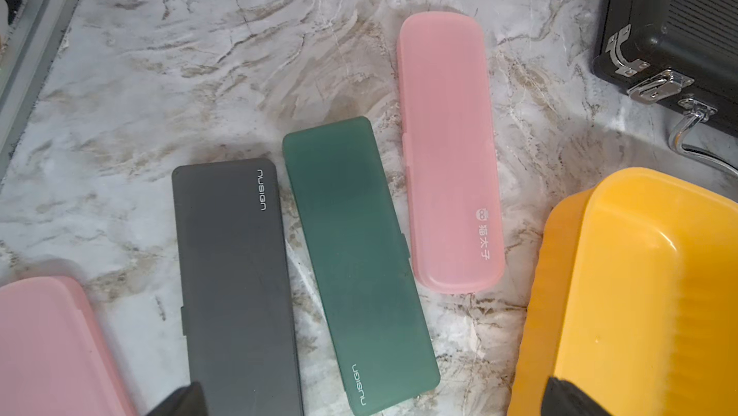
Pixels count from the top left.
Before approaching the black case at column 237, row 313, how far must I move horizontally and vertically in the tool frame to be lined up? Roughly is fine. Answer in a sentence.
To line the gripper up with the black case at column 237, row 313 in its own frame, it should move 9 centimetres to the left and 8 centimetres down.

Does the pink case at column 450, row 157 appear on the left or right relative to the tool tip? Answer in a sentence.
That's right.

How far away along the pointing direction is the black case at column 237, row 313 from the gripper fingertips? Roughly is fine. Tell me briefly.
12 centimetres in the pointing direction.

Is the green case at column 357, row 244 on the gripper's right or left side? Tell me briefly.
Left, judging by the image.

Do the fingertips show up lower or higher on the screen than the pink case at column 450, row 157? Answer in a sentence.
In the picture, the fingertips appear lower than the pink case at column 450, row 157.

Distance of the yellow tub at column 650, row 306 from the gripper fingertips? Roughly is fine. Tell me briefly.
Close to 33 centimetres.

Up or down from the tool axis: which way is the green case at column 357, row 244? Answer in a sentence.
For pointing at the green case at column 357, row 244, the required vertical shift in the end effector's frame is down.

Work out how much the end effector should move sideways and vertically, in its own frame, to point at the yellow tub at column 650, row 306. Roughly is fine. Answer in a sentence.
Move 25 centimetres to the right and 13 centimetres down.

